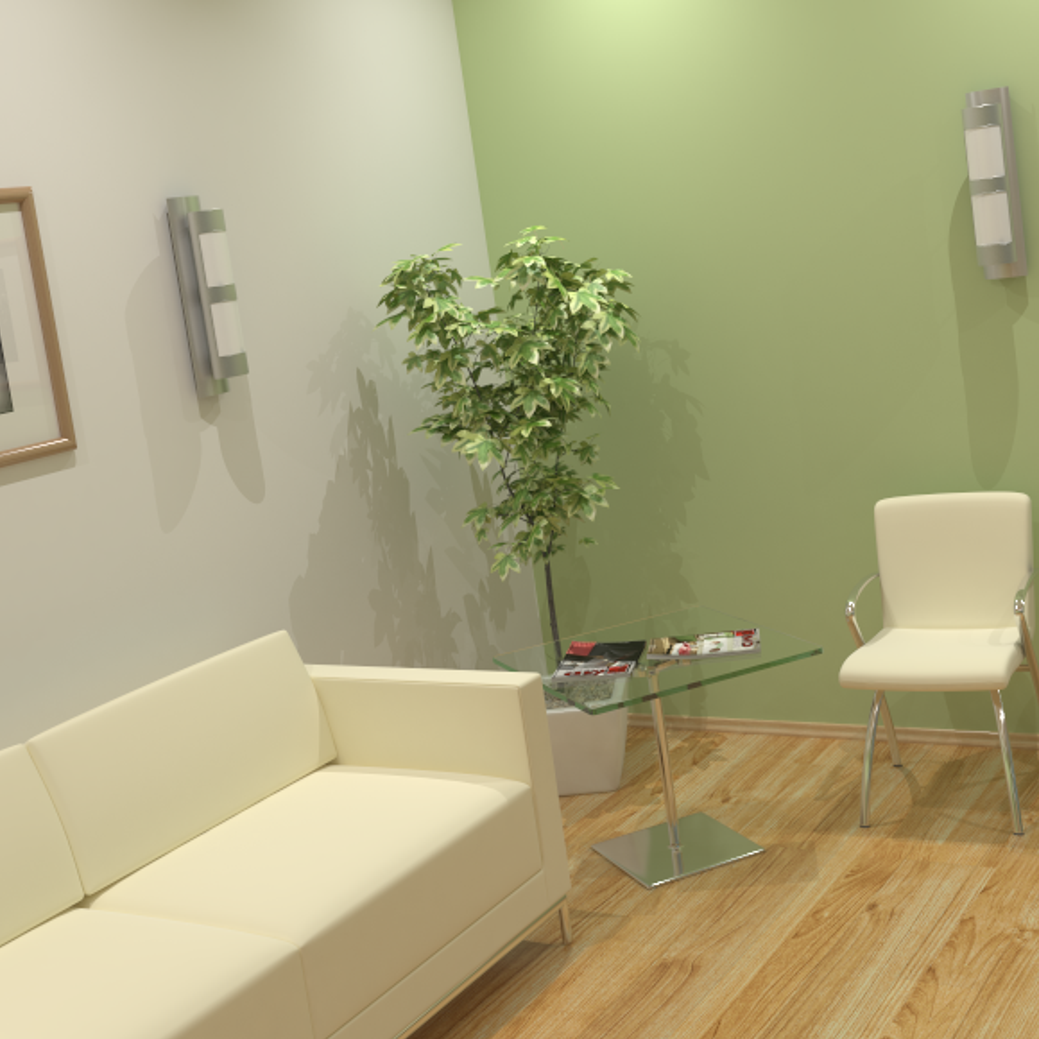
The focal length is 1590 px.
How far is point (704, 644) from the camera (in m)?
4.635
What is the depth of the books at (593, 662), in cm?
464.1
